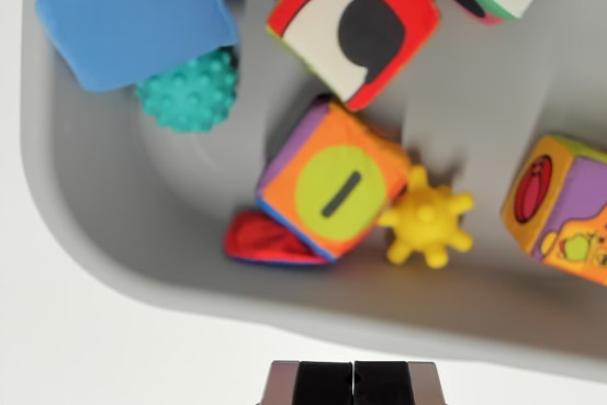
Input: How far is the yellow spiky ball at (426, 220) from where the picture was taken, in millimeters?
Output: 382
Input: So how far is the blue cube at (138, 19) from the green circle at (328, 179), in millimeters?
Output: 143
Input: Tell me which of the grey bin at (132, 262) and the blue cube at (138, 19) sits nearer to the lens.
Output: blue cube
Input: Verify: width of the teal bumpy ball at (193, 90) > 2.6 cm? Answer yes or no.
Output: yes
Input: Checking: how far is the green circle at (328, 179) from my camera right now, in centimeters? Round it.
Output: 37
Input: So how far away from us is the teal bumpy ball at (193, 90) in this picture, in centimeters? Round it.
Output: 36
